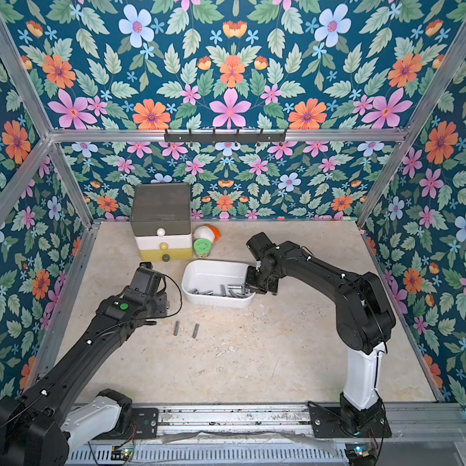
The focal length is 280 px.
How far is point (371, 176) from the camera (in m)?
1.098
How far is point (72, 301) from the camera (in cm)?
100.5
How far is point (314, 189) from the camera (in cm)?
114.8
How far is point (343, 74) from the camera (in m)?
0.818
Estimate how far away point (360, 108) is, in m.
0.896
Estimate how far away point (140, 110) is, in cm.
90.0
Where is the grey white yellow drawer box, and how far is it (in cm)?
(161, 219), 94.2 cm
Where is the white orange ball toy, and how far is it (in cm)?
(207, 232), 110.9 cm
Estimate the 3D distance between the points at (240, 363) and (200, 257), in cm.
40.8
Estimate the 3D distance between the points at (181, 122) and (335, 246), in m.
0.753
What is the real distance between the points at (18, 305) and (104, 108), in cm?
65.3
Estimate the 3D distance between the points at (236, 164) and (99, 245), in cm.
63.5
